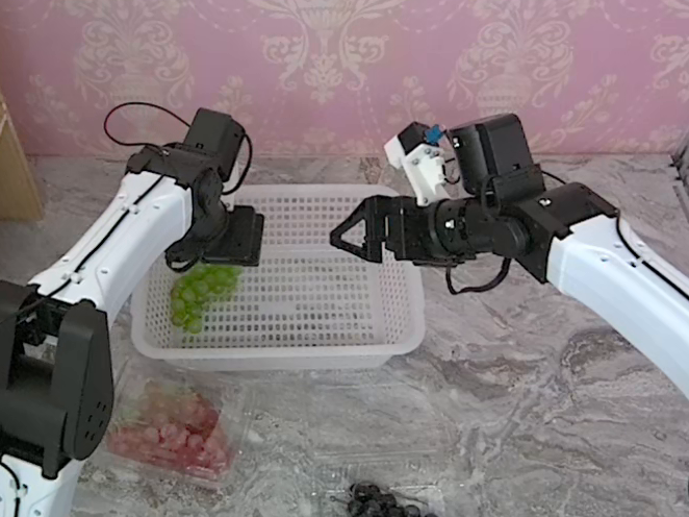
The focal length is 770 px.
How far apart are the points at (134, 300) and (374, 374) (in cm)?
31.7
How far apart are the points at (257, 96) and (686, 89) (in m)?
0.646
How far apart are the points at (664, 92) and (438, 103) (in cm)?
33.9
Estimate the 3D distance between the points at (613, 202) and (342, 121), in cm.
43.0
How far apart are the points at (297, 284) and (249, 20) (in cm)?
36.9
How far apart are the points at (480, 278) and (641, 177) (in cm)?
34.8
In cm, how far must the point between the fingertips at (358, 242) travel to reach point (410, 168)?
10.9
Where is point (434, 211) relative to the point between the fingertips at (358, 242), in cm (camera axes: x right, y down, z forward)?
6.6, -3.2, -9.7
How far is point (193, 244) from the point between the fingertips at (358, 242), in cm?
18.5
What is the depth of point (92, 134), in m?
1.243
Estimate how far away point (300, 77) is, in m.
1.136
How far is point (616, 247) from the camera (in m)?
0.594
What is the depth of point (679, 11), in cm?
105.5
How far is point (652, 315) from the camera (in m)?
0.548
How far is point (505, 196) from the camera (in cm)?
68.7
